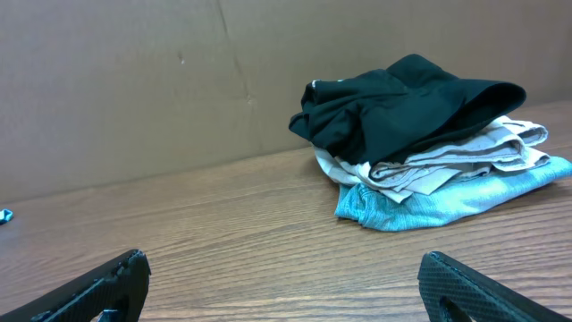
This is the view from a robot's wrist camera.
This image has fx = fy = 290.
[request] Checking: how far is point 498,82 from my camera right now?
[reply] 0.310 m.
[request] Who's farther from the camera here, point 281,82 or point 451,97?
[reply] Point 281,82.
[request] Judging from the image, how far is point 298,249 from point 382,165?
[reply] 0.145 m.
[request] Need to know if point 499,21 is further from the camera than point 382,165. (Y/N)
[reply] Y.
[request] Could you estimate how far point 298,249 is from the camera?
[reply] 0.362 m.
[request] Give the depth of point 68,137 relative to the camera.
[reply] 0.650 m.
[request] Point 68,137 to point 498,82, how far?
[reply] 0.796 m.
